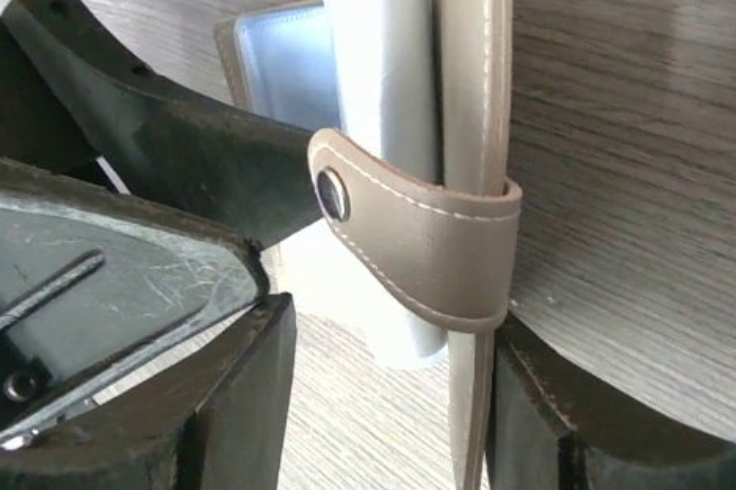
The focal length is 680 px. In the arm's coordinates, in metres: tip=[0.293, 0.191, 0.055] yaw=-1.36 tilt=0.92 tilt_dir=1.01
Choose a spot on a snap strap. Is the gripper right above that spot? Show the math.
Snap strap: at (414, 238)
Where the gripper would land: (500, 262)
Error right in the image ≈ 0.026 m (measured in the arm's xy plane; from this camera angle, the point appears left of the landing spot)
Error up in the image ≈ 0.026 m
Image right, in the arm's axes = (cos(yaw), sin(yaw)) = (cos(-1.36), sin(-1.36)) = (0.209, -0.978)
Image up, in the arm's axes = (-sin(yaw), cos(yaw)) = (0.978, 0.209)
Move = error right × image right + error up × image up = 0.026 × (0.209, -0.978) + 0.026 × (0.978, 0.209) = (0.031, -0.020) m
Goal = tip + move = (0.293, 0.191) + (0.031, -0.020) = (0.324, 0.171) m
Length of the move = √(0.031² + (-0.020)²) = 0.037 m
Lined up (within 0.02 m)? 0.037 ≥ 0.02, so no
